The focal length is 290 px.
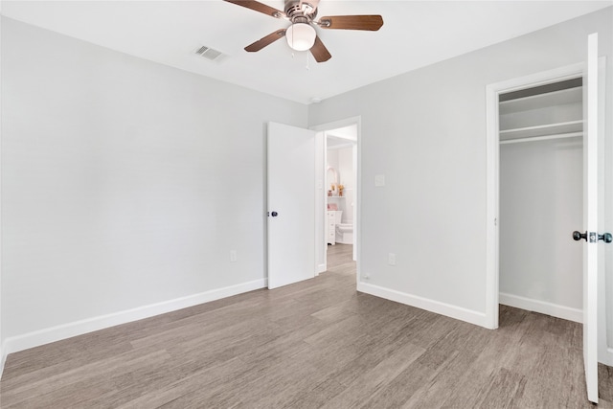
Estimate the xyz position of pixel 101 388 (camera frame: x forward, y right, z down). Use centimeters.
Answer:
(179, -127, 114)

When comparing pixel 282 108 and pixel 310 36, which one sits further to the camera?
pixel 282 108

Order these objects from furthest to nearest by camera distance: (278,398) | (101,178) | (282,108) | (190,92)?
(282,108) → (190,92) → (101,178) → (278,398)

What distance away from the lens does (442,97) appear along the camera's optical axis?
288 cm

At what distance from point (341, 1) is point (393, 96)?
58.4 inches

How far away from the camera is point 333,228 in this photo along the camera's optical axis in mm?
7207

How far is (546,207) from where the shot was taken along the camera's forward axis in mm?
2877

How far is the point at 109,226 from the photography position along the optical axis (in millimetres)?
2621

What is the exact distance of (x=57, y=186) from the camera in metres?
2.38

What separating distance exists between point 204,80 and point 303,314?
274 centimetres

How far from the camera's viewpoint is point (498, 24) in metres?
2.27

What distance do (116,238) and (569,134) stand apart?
4.23 metres

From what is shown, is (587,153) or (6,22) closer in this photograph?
(587,153)

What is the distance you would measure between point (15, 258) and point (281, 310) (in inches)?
87.2

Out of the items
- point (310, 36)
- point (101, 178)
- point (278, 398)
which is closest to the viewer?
point (278, 398)

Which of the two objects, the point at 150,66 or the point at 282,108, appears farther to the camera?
the point at 282,108

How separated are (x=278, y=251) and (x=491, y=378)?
2516 mm

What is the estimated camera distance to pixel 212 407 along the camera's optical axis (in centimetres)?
162

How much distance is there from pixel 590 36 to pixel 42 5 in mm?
3541

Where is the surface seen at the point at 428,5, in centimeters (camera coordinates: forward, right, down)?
(205, 86, -141)

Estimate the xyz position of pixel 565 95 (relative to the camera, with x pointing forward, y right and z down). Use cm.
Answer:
(257, 230, -97)

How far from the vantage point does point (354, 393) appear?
5.68 ft

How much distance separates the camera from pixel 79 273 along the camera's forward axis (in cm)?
248
